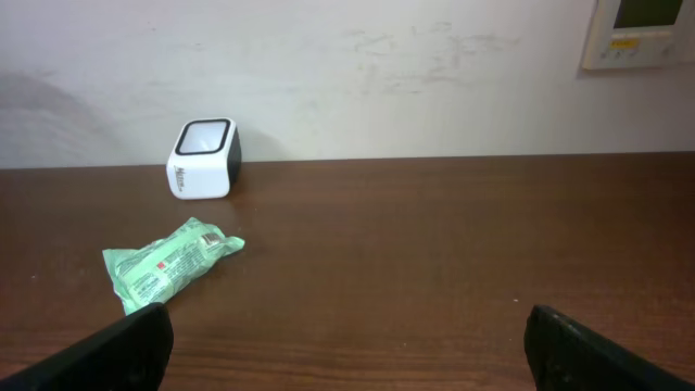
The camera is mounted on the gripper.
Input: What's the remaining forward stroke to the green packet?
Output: 7.1 in
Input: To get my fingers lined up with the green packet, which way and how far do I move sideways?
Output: 6.7 in left
